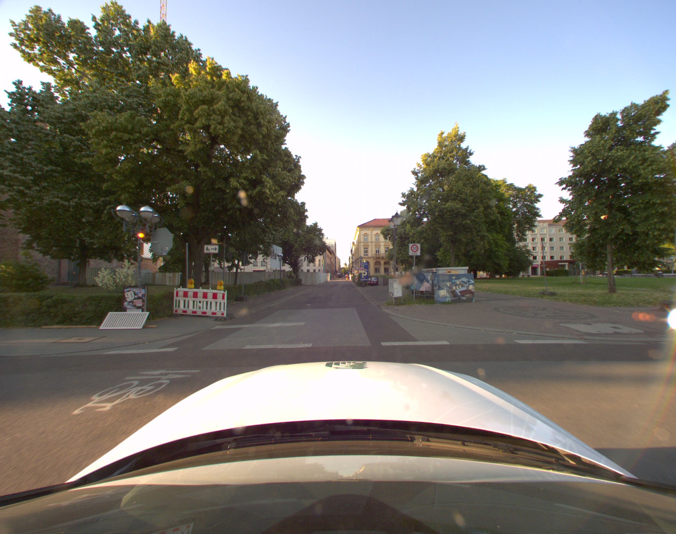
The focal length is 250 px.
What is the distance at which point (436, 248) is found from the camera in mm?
51257

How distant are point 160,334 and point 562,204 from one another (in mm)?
20996

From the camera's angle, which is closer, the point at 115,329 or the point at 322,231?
the point at 115,329

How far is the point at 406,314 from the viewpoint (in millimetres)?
9832

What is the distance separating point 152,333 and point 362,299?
11.6m

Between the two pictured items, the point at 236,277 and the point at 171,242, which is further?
the point at 236,277

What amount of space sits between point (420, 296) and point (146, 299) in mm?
11435

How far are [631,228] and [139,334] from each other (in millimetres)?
19829

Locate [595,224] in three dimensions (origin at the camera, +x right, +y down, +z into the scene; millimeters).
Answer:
(14140, -2257, 14128)

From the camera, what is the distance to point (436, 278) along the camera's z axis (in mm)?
12293

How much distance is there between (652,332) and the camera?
6416mm

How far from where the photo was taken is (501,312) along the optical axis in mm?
9426

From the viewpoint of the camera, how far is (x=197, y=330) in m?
7.78

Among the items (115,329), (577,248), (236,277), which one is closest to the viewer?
(115,329)

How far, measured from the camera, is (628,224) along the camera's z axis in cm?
1250

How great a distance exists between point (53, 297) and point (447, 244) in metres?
29.6

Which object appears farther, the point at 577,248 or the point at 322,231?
the point at 322,231

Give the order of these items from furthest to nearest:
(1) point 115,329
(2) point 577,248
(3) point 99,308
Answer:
(2) point 577,248 → (3) point 99,308 → (1) point 115,329

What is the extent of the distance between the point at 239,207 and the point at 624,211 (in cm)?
1853

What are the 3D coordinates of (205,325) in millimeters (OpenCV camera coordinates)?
(-4555, 1979, 8399)

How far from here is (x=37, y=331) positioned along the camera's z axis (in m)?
7.25

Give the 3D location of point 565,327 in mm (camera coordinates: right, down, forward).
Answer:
(6155, 1692, 7000)

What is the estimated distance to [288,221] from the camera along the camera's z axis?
13.0m
